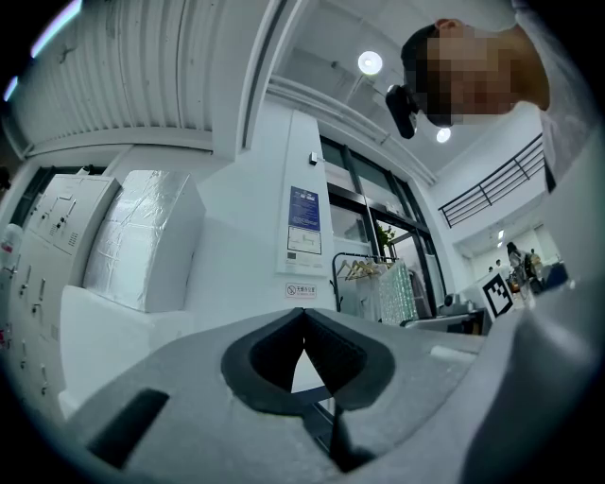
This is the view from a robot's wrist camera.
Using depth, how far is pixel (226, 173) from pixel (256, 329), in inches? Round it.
57 in
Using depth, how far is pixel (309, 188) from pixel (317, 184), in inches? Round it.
5 in
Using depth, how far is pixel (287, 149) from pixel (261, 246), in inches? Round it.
52 in
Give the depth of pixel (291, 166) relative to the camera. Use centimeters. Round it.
151 cm
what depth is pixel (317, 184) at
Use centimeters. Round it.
154 cm
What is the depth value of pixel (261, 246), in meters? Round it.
1.05 m
